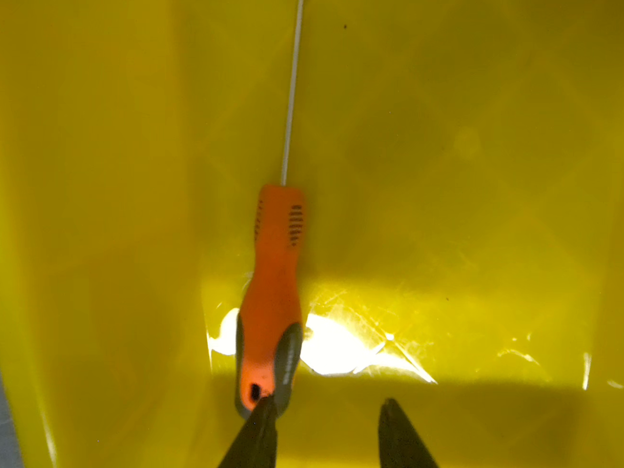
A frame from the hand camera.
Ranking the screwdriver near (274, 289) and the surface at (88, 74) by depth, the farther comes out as the screwdriver near (274, 289).
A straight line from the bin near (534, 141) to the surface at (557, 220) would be 2.9 cm long.
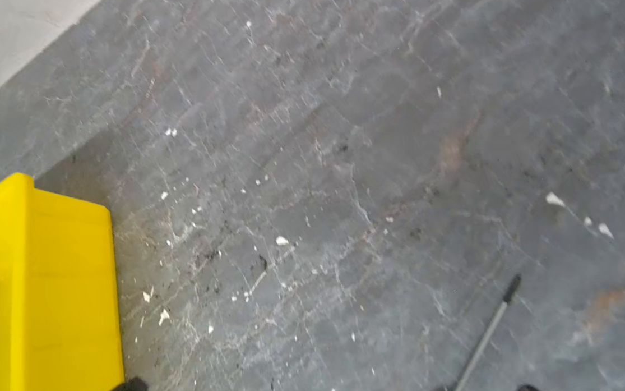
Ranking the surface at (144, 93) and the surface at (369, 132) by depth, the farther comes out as the surface at (144, 93).
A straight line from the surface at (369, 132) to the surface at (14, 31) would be 47.1 cm long.
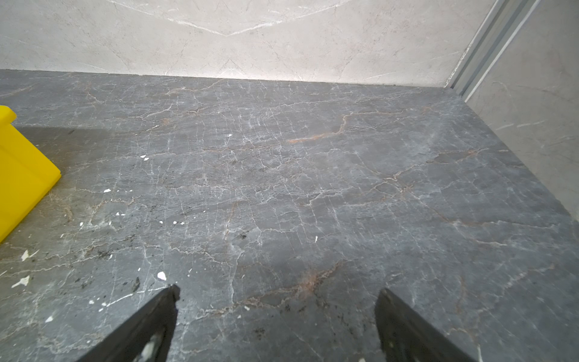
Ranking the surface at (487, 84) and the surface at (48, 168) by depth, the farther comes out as the surface at (487, 84).
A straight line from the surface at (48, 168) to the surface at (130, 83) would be 22.1 cm long.
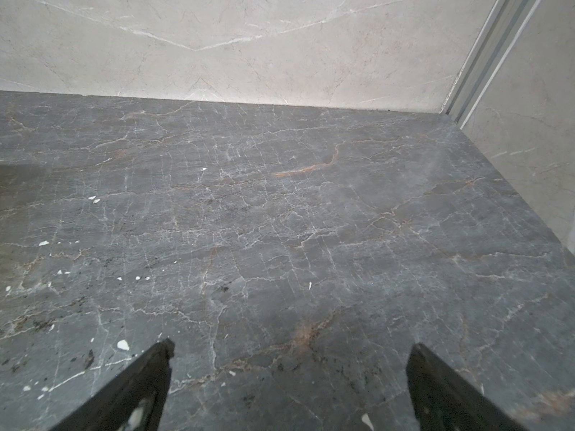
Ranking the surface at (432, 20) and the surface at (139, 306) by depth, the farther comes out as the surface at (432, 20).
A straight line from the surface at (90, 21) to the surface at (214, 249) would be 37.4 cm long.
